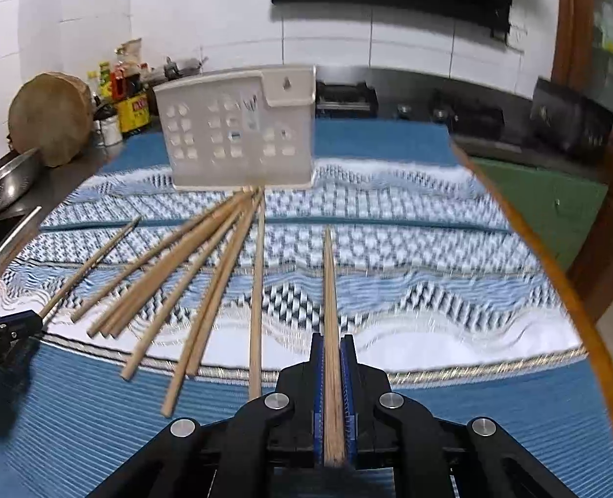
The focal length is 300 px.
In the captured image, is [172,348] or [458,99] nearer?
[172,348]

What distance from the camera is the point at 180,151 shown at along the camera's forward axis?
13.62 inches

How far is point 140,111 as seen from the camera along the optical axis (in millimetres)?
753

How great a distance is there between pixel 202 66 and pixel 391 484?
131.4 centimetres

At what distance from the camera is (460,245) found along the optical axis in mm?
272

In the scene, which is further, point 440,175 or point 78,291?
point 440,175

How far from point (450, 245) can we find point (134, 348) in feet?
0.947

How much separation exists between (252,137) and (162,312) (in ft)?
0.694

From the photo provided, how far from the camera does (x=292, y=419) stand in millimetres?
73

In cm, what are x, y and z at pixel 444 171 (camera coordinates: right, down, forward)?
(20.1, -11.7, 40.0)

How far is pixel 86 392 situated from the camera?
0.524 ft

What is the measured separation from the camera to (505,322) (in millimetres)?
195

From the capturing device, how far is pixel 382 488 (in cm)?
11.8

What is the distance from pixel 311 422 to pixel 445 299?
18.3 cm

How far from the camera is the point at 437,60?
93.3 centimetres

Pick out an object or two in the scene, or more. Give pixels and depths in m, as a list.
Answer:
- white holder (236, 140): 0.325 m
- loose chopsticks (183, 286): 0.236 m
- cloth (427, 277): 0.238 m

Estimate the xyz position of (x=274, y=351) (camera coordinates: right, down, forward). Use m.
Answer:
(-0.022, 0.068, 0.192)

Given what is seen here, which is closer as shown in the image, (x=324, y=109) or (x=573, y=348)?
(x=573, y=348)
